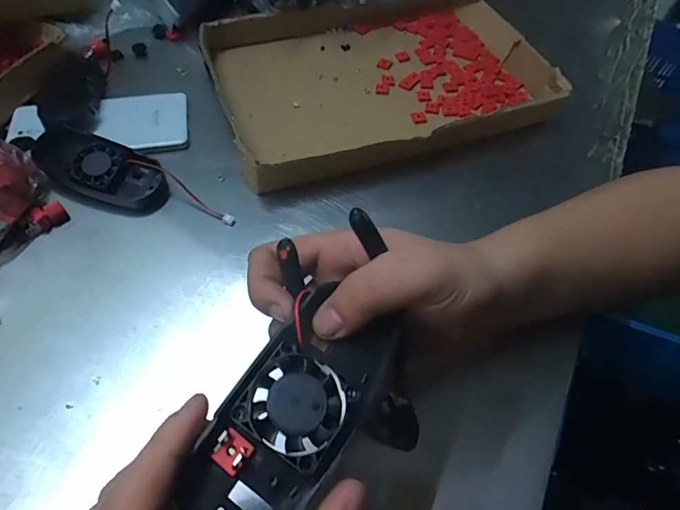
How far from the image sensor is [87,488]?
0.774ft

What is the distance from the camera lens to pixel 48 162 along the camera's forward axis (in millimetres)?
372

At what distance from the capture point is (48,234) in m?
0.34

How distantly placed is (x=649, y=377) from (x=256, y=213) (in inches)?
42.92

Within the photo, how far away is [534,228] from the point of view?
263mm

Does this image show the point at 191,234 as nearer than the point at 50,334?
No

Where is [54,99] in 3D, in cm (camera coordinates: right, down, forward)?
(-27.3, -14.9, 40.4)

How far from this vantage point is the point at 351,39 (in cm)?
50.1

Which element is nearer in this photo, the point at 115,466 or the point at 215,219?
the point at 115,466

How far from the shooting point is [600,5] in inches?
39.94

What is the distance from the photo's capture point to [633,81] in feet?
1.63

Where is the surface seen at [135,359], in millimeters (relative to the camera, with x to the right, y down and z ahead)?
(-138, 71, 288)

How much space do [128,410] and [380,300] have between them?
7.48 inches

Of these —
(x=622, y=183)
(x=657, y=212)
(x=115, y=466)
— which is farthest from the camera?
(x=622, y=183)

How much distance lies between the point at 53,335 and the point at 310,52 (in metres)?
0.37

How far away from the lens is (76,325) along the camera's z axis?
0.983 ft

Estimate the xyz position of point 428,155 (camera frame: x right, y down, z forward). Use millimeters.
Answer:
(76, -86, 380)

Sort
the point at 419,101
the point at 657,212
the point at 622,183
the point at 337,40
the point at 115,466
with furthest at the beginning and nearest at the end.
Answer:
the point at 337,40 > the point at 419,101 > the point at 622,183 > the point at 657,212 > the point at 115,466

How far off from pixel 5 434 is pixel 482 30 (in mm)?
610

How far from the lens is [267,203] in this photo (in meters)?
0.37

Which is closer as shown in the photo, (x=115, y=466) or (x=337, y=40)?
(x=115, y=466)

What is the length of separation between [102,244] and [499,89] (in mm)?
404

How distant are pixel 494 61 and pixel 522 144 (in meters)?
0.14
